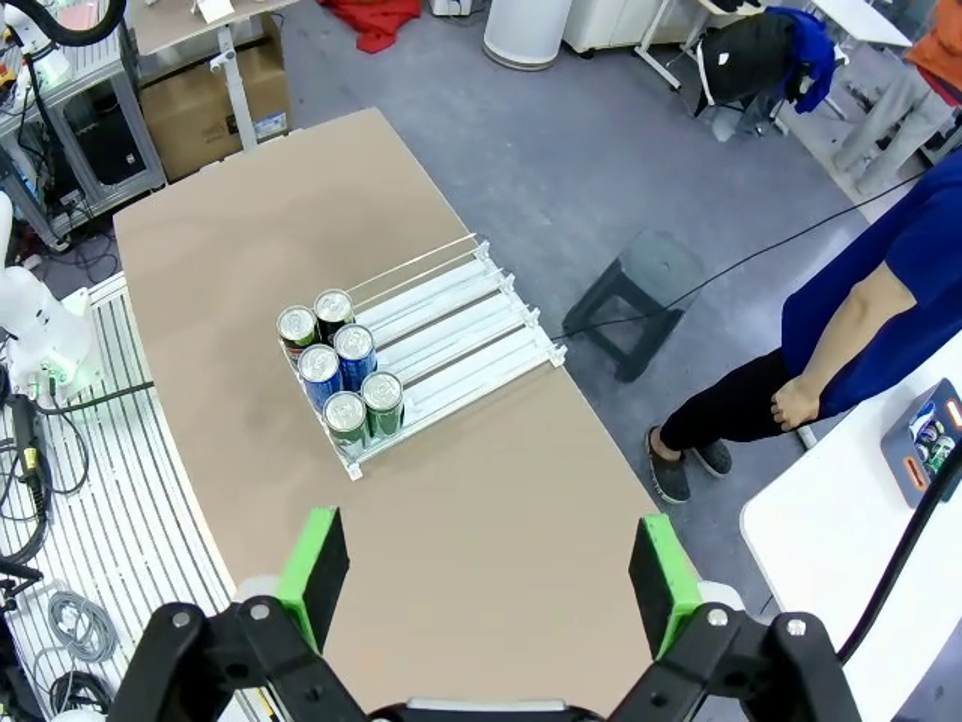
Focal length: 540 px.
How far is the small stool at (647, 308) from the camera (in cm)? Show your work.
Real size: about 27.3 cm
Opposite edges: (604, 272), (672, 330)
Apparent size = sqrt((672 - 604)^2 + (330 - 272)^2) = 89 px
Distance from the camera = focal length * real size / apparent size = 540 * 27.3 / 89 = 165.6 cm
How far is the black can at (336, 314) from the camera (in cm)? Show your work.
Real size: about 4.9 cm
Opposite edges: (318, 320), (353, 310)
Apparent size = sqrt((353 - 318)^2 + (320 - 310)^2) = 36 px
Distance from the camera = focal length * real size / apparent size = 540 * 4.9 / 36 = 73.5 cm
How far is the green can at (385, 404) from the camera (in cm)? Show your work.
Real size: about 4.8 cm
Opposite edges: (365, 406), (404, 403)
Apparent size = sqrt((404 - 365)^2 + (406 - 403)^2) = 39 px
Distance from the camera = focal length * real size / apparent size = 540 * 4.8 / 39 = 66.5 cm
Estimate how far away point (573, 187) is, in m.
2.199
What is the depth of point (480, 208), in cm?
208.0
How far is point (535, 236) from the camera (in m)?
2.071
